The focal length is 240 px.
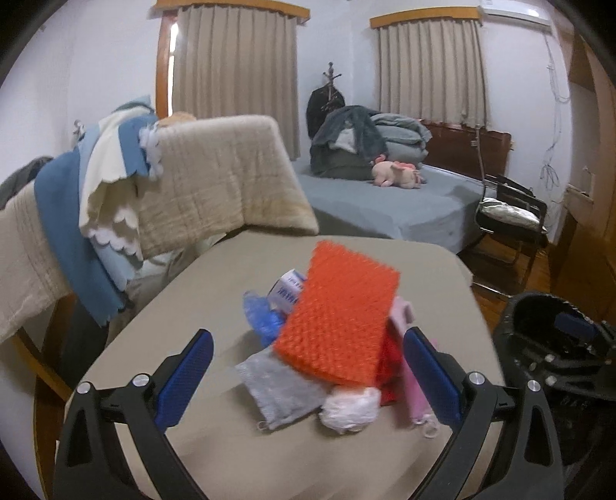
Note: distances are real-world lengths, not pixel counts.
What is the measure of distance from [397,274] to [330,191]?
36.95 inches

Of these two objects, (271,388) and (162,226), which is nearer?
(271,388)

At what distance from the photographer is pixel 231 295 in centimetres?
38.2

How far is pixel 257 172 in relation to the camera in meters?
0.517

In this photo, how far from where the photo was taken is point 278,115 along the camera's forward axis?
2.331 metres

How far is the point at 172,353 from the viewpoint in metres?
0.268

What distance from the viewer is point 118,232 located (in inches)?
12.22

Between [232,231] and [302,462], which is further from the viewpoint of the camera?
[232,231]

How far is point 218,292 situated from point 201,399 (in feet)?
0.666

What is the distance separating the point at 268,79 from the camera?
2035 millimetres

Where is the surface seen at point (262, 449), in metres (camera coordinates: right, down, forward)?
(-0.044, 0.182, 0.171)

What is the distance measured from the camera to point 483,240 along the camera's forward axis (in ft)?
5.545

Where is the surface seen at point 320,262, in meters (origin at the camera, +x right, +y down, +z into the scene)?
(0.013, 0.000, 0.255)

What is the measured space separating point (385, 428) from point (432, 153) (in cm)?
280.7

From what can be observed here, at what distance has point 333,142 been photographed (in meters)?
1.367

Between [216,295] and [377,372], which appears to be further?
[216,295]

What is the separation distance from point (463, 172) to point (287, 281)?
101.26 inches

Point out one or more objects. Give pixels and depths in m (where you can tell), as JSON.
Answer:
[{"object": "beige-covered table", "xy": [216, 442], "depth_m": 0.173}, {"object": "printed packet", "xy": [289, 290], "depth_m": 0.272}, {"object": "bed", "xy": [385, 200], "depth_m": 0.984}, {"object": "grey cloth", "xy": [285, 392], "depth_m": 0.189}, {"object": "orange foam net", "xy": [341, 315]}, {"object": "white crumpled wad", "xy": [348, 409], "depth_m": 0.173}]
